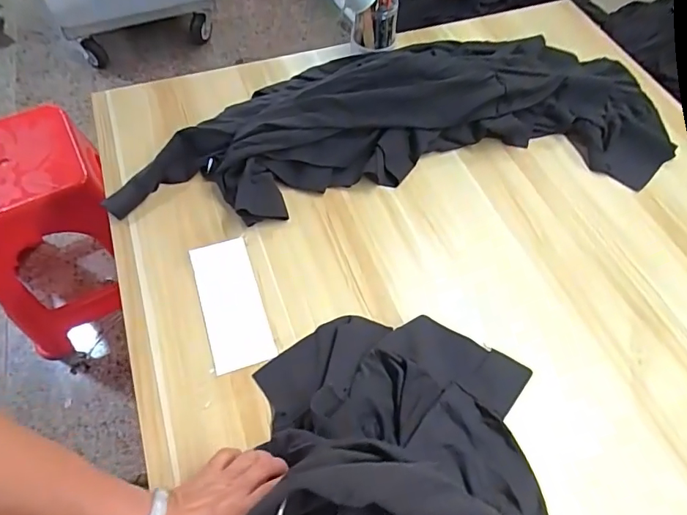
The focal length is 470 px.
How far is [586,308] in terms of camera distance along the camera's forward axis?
2.112 feet

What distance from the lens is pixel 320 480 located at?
0.407 m

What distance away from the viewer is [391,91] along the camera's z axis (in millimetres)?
702

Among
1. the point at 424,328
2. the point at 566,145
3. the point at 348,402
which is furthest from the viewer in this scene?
the point at 566,145

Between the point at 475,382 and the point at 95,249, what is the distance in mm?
1311

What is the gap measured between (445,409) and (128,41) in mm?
1912

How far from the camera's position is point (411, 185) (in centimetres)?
72.8

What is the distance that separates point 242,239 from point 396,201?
0.776 ft

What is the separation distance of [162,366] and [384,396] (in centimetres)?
30.5

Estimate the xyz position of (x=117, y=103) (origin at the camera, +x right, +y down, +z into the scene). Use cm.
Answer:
(-42.1, -28.6, 87.5)

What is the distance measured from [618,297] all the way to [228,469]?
1.791 feet

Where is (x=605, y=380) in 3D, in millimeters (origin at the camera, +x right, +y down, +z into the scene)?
(348, 164, 619)

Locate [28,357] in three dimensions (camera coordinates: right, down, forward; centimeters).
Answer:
(-84.9, 26.9, 126.3)

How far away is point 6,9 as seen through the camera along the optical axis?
195.4 cm

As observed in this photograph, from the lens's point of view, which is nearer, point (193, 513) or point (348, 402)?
point (193, 513)

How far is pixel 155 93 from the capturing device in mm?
852

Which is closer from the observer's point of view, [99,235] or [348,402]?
[348,402]

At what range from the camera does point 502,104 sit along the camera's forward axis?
74.9 cm

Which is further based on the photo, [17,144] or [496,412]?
[17,144]

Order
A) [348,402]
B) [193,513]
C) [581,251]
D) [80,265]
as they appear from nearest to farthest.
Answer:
[193,513] → [348,402] → [581,251] → [80,265]

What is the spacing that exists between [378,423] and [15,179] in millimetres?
926

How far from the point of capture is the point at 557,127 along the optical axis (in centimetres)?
78.6

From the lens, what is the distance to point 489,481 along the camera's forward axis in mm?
496
